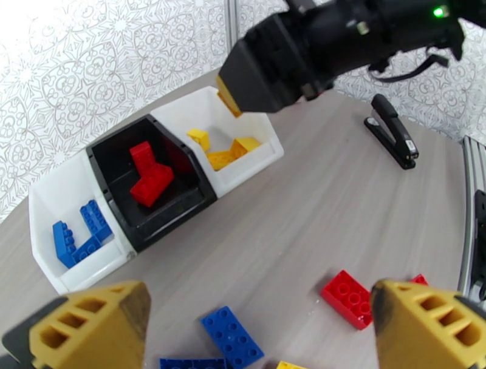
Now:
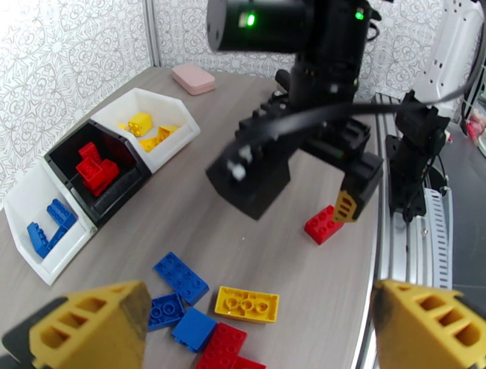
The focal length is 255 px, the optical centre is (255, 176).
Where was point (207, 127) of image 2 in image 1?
[289, 150]
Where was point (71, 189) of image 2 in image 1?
[111, 201]
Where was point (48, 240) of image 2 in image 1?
[76, 246]
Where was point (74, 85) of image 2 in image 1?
[137, 71]
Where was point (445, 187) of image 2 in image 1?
out of view
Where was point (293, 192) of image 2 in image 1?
[382, 251]
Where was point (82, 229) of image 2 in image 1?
[117, 252]
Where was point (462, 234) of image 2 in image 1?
out of view
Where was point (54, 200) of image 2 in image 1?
[91, 202]
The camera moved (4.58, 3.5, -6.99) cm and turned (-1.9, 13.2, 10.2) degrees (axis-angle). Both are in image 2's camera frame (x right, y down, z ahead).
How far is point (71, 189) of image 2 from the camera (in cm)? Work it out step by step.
Same point in image 1: (111, 201)
Lens distortion: too large to triangulate
Estimated depth ≈ 27.1 cm
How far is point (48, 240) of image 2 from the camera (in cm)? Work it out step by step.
Same point in image 1: (76, 246)
Lens distortion: too large to triangulate
Estimated depth ≈ 28.9 cm
